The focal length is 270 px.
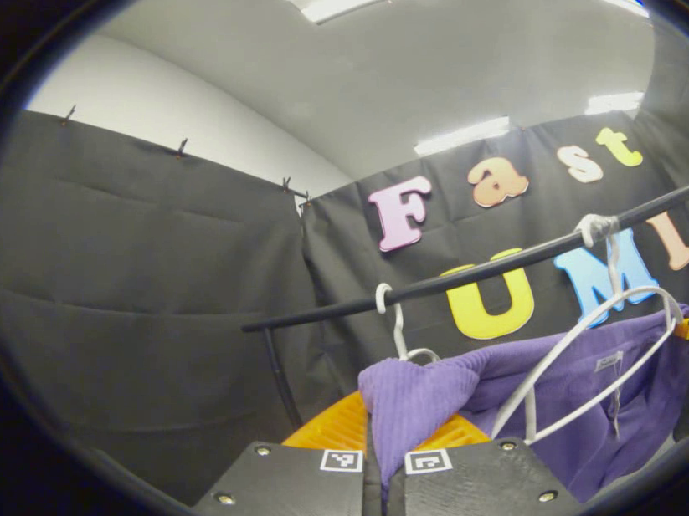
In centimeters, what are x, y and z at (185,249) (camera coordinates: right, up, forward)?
(-65.9, 3.0, 96.6)

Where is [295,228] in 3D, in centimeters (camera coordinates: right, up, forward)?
(-30.7, 20.1, 161.8)

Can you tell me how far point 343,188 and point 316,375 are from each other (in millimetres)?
1215

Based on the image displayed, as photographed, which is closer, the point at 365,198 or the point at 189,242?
the point at 189,242

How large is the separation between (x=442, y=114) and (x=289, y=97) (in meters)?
1.561

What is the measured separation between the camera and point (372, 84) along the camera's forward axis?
1.907m

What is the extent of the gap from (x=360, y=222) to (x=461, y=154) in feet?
2.338

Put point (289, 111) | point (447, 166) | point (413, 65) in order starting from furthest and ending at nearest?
point (289, 111) → point (413, 65) → point (447, 166)

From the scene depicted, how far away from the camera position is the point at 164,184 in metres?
0.980

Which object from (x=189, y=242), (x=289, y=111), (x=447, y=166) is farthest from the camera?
(x=289, y=111)

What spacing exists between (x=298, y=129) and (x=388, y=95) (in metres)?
0.988

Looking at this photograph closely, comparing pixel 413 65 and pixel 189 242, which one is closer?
pixel 189 242

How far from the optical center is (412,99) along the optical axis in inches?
82.05

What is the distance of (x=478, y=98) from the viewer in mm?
1973

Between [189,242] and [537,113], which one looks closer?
[189,242]

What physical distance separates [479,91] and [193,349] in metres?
3.065

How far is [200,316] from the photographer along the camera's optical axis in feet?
2.942

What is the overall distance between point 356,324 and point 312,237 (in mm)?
632

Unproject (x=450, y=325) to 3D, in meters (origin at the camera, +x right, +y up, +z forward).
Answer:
(0.443, -0.334, 1.041)

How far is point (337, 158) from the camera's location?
2.989m

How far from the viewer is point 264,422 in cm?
84.8

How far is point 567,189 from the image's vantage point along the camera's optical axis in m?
0.895

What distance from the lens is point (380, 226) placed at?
1374 mm
